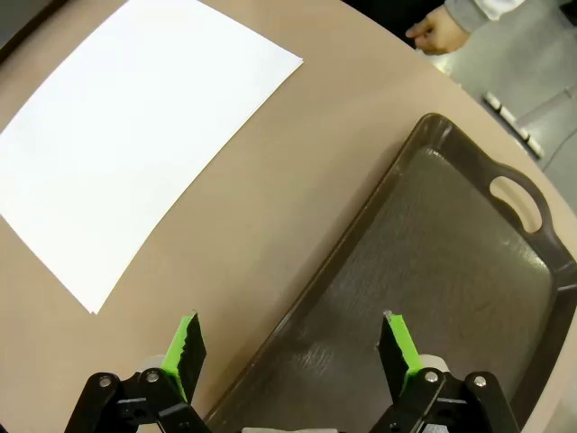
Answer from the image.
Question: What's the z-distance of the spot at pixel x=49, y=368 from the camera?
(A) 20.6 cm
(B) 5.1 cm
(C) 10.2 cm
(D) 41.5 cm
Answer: (A) 20.6 cm

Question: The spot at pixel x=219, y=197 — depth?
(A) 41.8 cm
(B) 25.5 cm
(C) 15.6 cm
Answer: (B) 25.5 cm

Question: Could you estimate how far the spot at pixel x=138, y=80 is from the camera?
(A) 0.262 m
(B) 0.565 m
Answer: (A) 0.262 m

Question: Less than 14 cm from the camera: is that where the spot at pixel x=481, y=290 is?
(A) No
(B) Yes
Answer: (A) No

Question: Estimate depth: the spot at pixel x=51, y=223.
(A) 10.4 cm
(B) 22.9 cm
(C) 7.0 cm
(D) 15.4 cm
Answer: (B) 22.9 cm

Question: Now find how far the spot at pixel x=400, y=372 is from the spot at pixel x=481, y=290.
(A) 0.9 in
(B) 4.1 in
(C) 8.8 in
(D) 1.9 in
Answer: (C) 8.8 in

